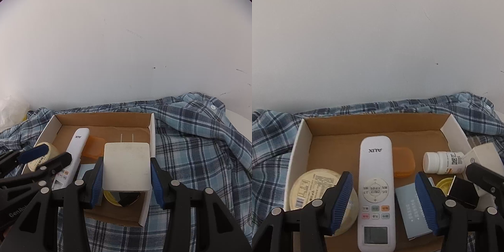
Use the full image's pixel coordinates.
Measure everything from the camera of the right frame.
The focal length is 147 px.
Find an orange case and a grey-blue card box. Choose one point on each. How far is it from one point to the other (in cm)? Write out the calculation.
Orange case: pixel (404, 162), depth ≈ 18.9 cm
Grey-blue card box: pixel (411, 212), depth ≈ 14.3 cm
Gap across the image ≈ 4.9 cm
Depth gap = 18.9 - 14.3 = 4.6 cm
Straight-line distance = √(gap across the image² + depth gap²) = √(4.9² + 4.6²) = 6.7 cm
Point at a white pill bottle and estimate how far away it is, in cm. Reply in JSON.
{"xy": [444, 162], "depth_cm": 18.0}
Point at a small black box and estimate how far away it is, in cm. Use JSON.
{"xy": [463, 192], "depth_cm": 14.4}
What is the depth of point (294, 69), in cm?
19.8
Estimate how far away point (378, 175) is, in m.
0.162
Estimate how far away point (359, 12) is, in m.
0.157
